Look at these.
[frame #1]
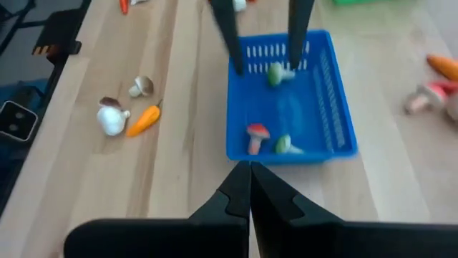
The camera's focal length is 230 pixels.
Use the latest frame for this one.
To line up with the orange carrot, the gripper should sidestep right.
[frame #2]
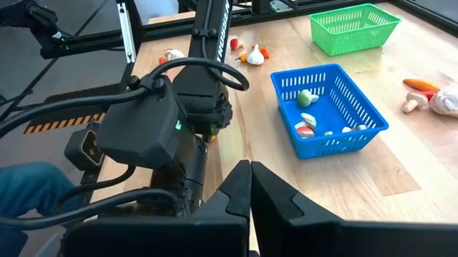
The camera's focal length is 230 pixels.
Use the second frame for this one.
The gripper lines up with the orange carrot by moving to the right.
